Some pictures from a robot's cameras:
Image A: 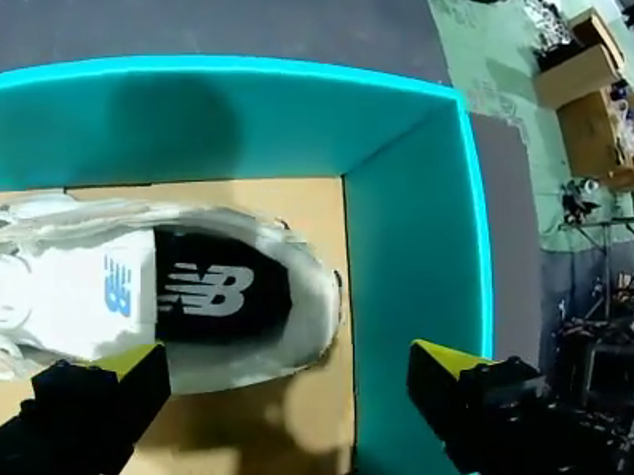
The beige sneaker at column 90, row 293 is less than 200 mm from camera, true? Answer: Yes.
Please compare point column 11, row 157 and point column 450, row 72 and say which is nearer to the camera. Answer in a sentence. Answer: The nearer one is point column 11, row 157.
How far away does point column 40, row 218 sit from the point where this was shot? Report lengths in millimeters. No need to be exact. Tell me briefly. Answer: Maybe 114 mm.
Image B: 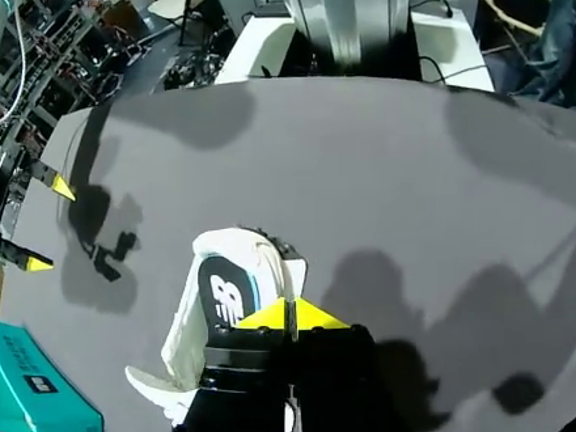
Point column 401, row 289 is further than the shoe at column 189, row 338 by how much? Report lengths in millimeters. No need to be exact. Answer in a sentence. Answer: Depth difference is 41 mm.
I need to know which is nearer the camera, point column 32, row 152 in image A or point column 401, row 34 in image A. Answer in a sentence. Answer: Point column 32, row 152 in image A sits closer.
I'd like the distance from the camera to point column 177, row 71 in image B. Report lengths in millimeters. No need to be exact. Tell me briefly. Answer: 1587 mm from the camera.
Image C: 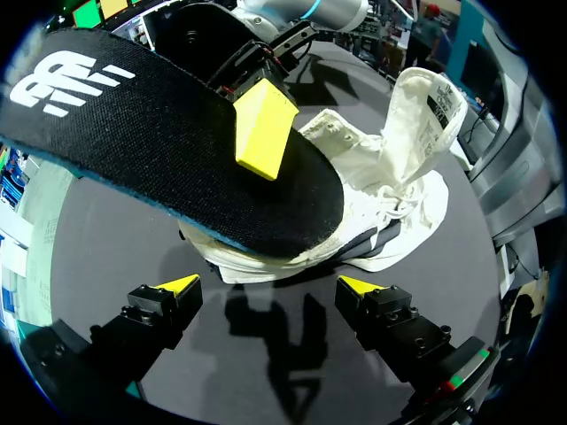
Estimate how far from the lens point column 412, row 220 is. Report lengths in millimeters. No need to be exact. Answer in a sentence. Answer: The depth is 140 mm.
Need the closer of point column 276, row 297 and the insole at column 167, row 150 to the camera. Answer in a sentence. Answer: I'd say the insole at column 167, row 150.
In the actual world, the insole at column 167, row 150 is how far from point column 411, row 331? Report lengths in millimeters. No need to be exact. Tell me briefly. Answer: Somewhere around 109 mm.
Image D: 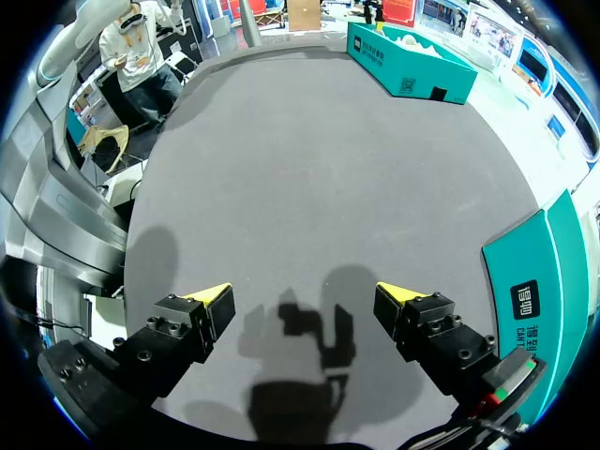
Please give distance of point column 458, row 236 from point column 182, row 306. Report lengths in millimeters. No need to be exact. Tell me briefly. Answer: About 339 mm.
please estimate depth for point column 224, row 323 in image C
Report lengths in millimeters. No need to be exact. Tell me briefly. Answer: Approximately 161 mm.
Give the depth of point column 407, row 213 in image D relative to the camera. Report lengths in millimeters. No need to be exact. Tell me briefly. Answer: 263 mm from the camera.
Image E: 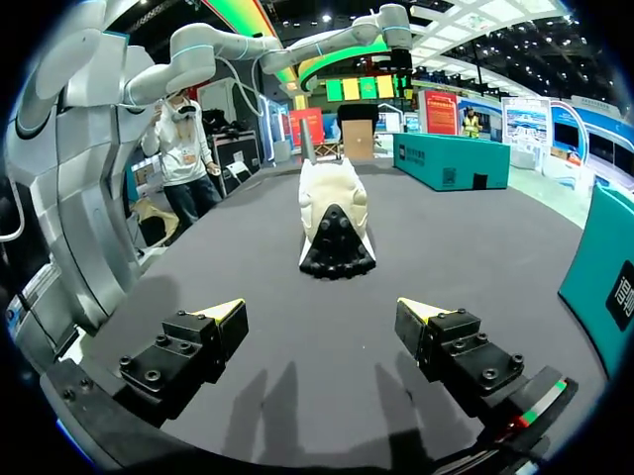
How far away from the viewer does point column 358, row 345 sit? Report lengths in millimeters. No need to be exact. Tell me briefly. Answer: Estimated at 155 mm.
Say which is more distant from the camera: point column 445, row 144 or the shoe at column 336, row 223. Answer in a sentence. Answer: I think point column 445, row 144.
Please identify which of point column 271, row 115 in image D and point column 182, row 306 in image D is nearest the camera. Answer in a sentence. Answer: Point column 182, row 306 in image D is the nearer one.
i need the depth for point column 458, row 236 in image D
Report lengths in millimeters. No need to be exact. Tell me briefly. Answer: 240 mm from the camera.
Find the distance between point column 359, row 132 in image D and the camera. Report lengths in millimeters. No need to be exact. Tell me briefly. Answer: Somewhere near 340 mm.
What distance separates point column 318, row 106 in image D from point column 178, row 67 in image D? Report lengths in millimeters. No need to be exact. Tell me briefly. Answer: Roughly 1931 mm in a straight line.
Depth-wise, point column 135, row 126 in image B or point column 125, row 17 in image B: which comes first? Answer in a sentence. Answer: Point column 135, row 126 in image B is nearer the lens.
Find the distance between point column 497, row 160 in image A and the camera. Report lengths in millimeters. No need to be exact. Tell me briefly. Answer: Roughly 348 mm.
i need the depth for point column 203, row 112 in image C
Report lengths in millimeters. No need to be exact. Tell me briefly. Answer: Approximately 61 mm.
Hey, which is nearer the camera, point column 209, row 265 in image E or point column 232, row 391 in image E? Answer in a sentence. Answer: The closer one is point column 232, row 391 in image E.
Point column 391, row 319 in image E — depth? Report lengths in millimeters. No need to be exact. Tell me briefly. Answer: Looks like 174 mm.
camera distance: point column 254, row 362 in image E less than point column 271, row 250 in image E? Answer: Yes.
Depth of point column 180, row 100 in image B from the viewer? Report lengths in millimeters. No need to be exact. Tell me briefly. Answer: 463 mm, roughly.
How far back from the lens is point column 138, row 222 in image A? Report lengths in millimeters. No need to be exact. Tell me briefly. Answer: 130 mm from the camera.
